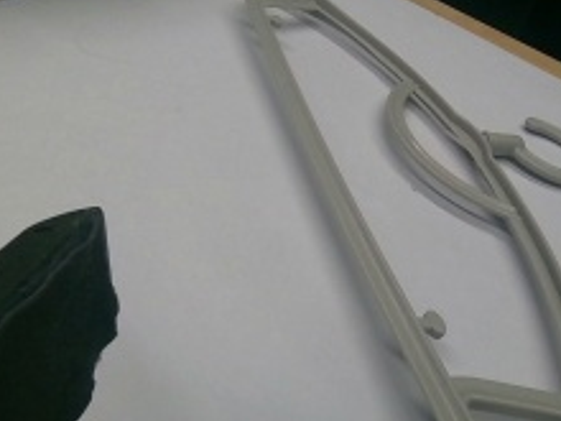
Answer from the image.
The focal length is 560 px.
true distance the spot at column 261, row 307 to the spot at column 271, row 348 (cm) ... 1.6
the spot at column 187, row 271 distance from viewpoint (cm) ... 20.0
nearest pick (the spot at column 312, row 225, the spot at column 261, row 307) ... spot at column 261, row 307
distance the spot at column 189, row 31 to the spot at column 404, row 361 (cm) ... 24.0
farthest of the spot at column 271, row 348 and the spot at column 189, row 31 ... spot at column 189, row 31
est. distance the spot at column 312, row 225 to the spot at column 552, row 202 (cm) ... 13.7
